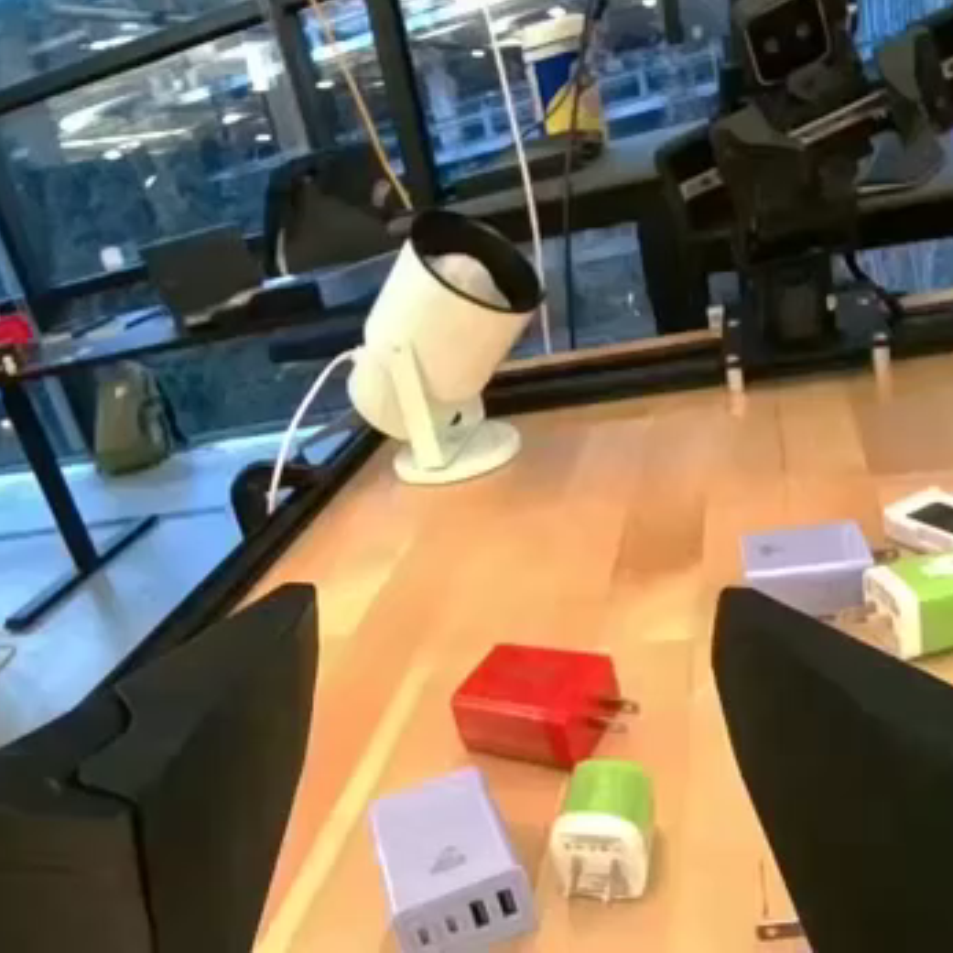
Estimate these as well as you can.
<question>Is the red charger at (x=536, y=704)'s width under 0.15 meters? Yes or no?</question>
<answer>Yes.</answer>
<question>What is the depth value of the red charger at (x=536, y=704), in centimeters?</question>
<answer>I'd estimate 35.7 centimeters.</answer>
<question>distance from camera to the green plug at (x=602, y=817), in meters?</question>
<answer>I'd estimate 0.289 meters.</answer>
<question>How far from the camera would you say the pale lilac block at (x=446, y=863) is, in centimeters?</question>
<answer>Around 29.0 centimeters.</answer>
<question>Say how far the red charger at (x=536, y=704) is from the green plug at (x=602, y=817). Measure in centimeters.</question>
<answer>Just about 7.2 centimeters.</answer>
